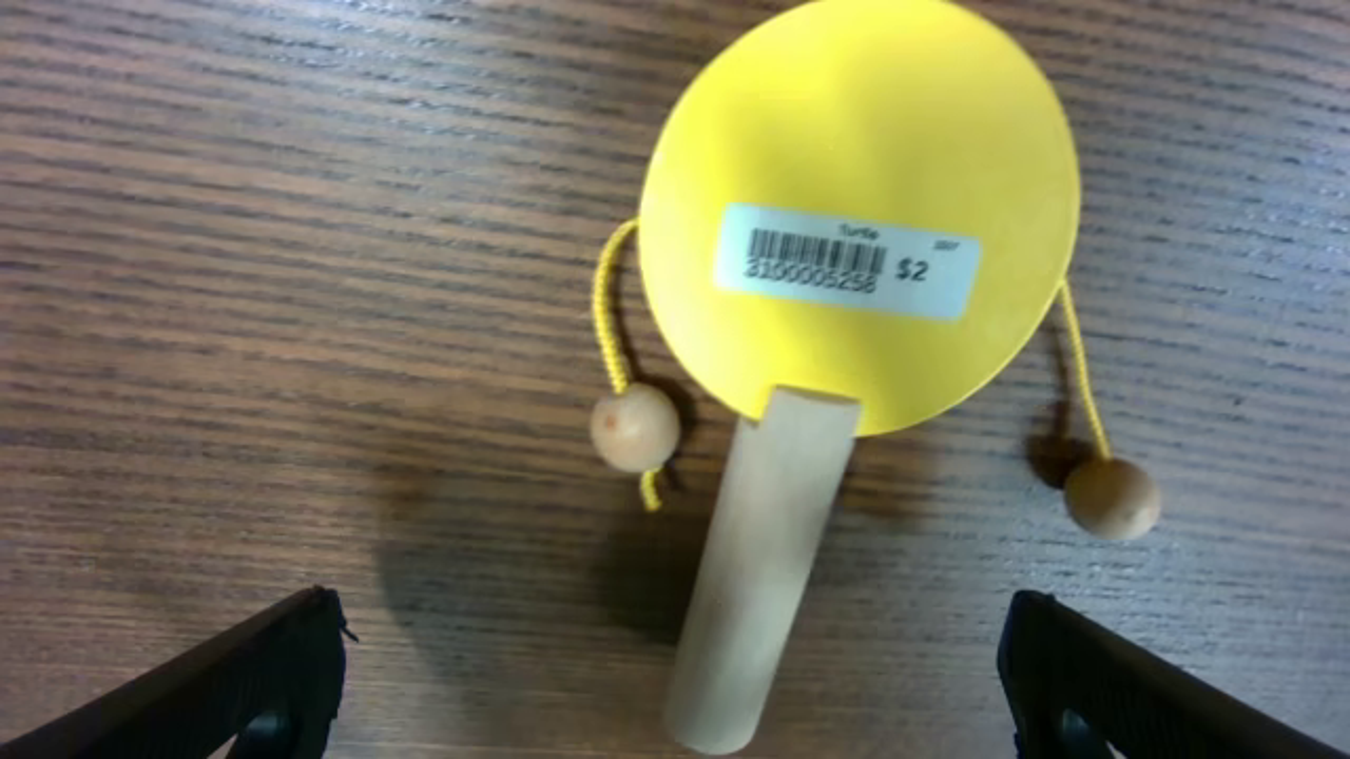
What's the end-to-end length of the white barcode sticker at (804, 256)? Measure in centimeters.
~3.0 cm
